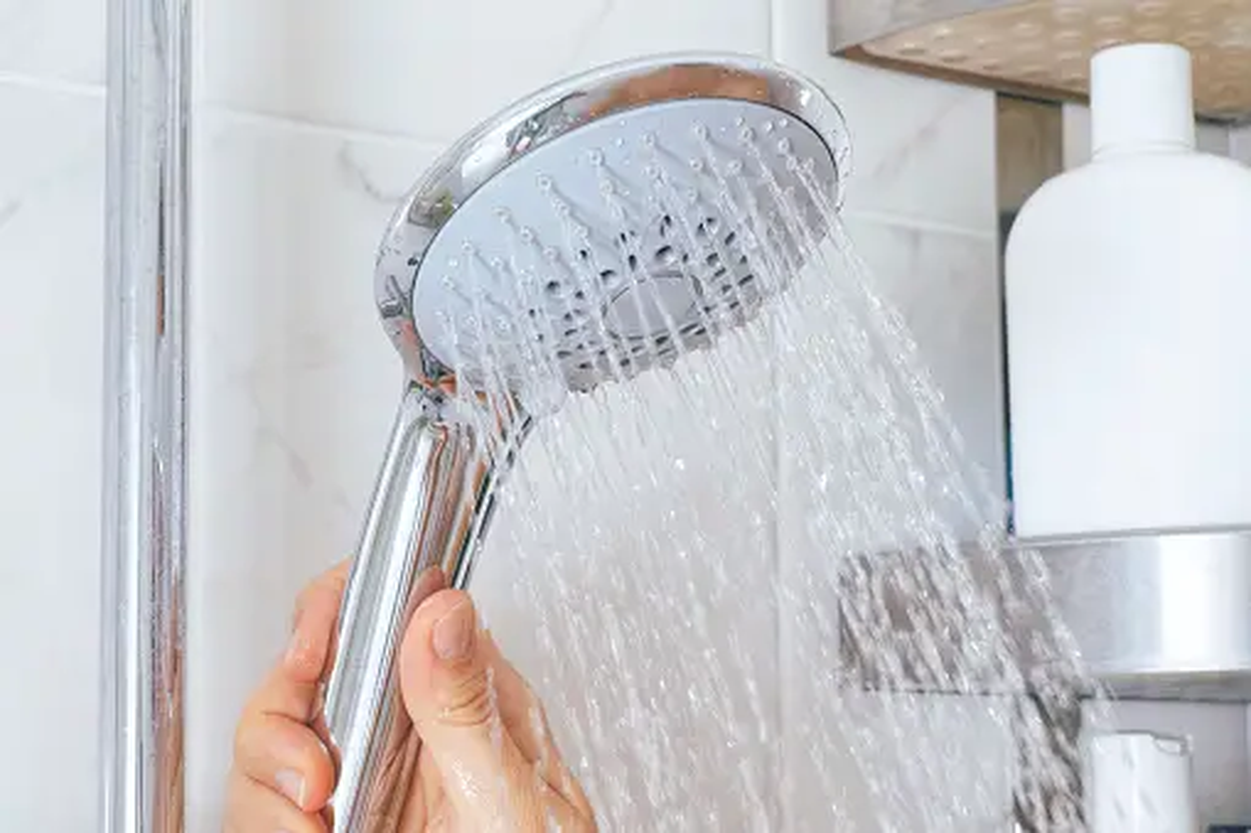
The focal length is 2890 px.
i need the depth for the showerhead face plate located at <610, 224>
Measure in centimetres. Approx. 66.0 centimetres
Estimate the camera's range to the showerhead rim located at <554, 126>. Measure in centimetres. Approx. 64.5 centimetres
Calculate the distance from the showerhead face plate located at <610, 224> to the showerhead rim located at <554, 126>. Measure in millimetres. Approx. 29 millimetres
